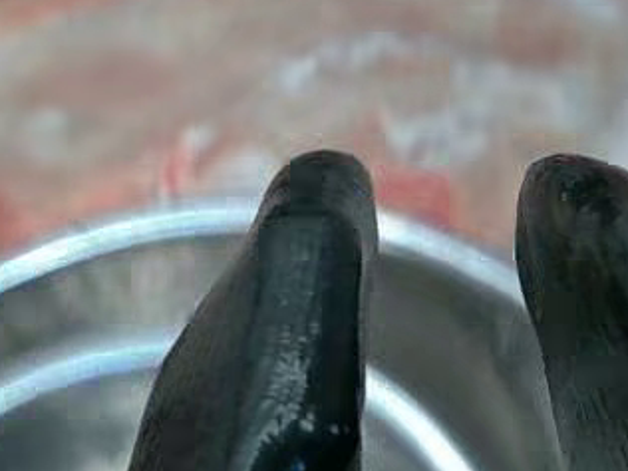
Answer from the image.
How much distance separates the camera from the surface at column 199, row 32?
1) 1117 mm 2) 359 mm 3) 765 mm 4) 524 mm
2
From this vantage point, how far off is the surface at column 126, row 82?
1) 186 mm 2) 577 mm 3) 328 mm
3
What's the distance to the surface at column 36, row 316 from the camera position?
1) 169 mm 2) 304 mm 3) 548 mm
1
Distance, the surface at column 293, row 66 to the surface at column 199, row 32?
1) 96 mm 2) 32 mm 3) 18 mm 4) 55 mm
4
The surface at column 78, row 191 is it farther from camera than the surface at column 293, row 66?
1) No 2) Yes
1
